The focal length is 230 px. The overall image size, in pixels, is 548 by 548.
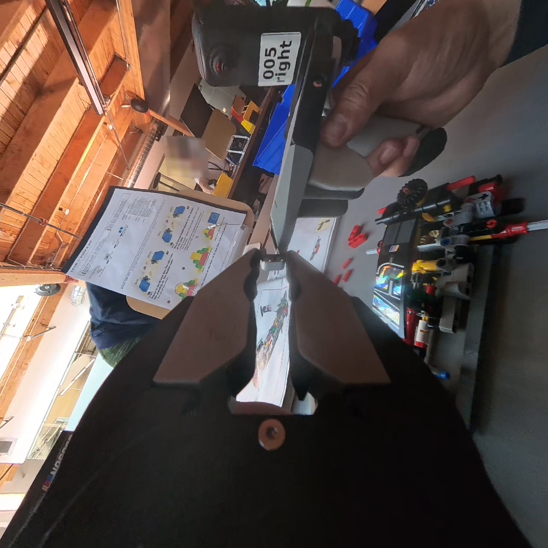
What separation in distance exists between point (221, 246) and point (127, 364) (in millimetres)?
517

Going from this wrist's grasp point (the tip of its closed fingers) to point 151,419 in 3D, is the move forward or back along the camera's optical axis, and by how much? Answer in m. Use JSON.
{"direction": "back", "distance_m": 0.097}

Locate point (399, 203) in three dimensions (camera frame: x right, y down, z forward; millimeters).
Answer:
(96, -54, 177)

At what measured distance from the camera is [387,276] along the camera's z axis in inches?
6.31

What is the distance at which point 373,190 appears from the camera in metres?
0.30

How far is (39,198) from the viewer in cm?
430.9

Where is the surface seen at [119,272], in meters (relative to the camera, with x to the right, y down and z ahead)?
(-0.388, -0.005, 0.576)

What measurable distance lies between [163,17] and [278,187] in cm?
609.6

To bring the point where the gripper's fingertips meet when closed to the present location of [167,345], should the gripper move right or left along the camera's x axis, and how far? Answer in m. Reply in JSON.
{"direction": "left", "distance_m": 0.034}

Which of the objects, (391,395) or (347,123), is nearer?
(391,395)

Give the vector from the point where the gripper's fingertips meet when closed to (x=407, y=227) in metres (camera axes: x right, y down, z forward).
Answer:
(0.092, -0.017, 0.006)

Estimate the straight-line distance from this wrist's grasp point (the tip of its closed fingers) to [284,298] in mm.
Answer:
226

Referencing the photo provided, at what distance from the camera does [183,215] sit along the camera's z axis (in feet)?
1.97

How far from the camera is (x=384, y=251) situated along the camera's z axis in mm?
169

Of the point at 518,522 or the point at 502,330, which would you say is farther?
the point at 502,330

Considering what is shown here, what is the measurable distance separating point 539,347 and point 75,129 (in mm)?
6641

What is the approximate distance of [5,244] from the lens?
13.013ft

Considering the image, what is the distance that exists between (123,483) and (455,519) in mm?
59

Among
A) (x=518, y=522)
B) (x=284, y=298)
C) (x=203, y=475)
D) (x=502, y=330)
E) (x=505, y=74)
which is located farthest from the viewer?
(x=284, y=298)

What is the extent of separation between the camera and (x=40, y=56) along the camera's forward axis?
320.4cm

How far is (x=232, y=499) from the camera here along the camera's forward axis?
0.135 feet

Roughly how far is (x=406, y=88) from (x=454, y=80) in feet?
0.11

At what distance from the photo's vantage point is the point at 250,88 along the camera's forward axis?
3.87m

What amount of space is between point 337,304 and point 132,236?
662 mm

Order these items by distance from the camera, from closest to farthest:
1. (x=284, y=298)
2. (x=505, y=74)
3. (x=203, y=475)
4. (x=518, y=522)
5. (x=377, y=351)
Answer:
(x=203, y=475), (x=377, y=351), (x=518, y=522), (x=505, y=74), (x=284, y=298)

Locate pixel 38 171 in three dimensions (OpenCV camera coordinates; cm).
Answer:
(-408.8, -178.9, 399.9)
